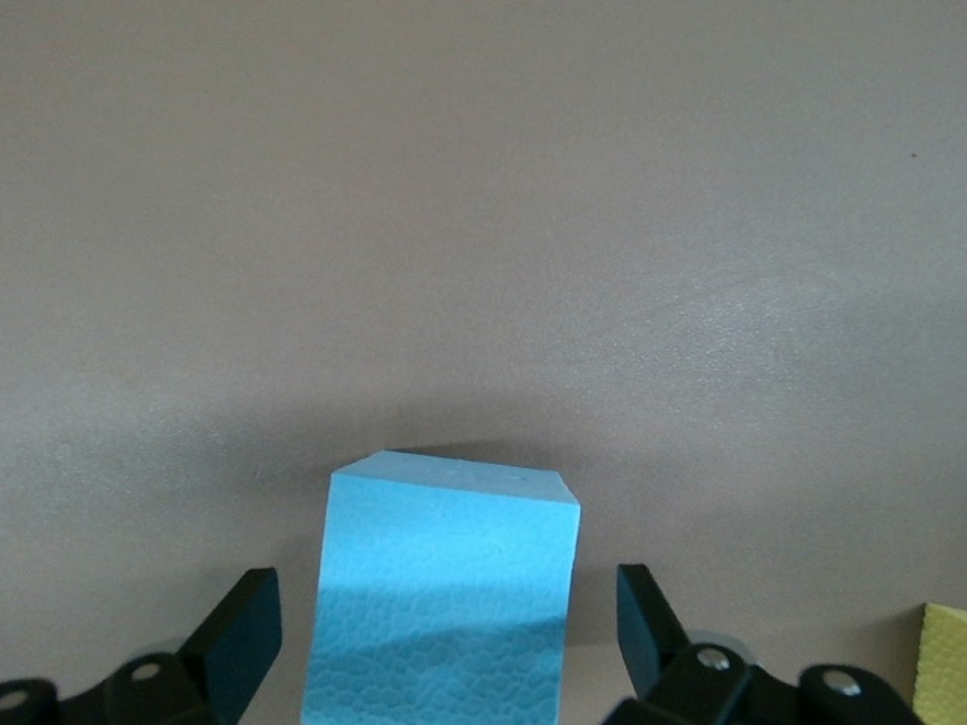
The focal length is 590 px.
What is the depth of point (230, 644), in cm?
12.1
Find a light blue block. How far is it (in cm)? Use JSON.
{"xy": [447, 555], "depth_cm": 13.5}
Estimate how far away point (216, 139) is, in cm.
20.6
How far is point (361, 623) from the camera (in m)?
0.134
